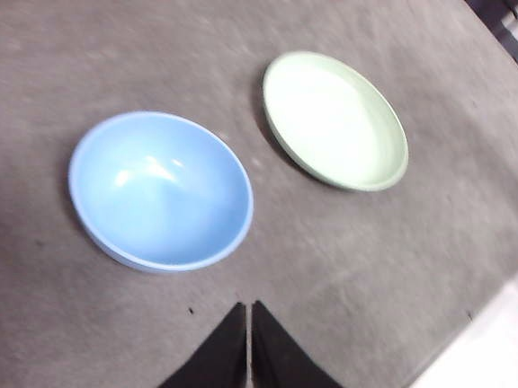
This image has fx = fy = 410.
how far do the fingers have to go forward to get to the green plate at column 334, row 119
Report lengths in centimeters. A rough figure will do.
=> 42 cm
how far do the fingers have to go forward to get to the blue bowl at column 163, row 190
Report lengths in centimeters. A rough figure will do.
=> 23 cm
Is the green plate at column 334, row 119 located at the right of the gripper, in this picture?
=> yes
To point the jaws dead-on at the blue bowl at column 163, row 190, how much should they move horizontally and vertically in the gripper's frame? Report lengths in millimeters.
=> left: 76 mm, then down: 32 mm
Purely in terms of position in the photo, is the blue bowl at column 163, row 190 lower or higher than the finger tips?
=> higher
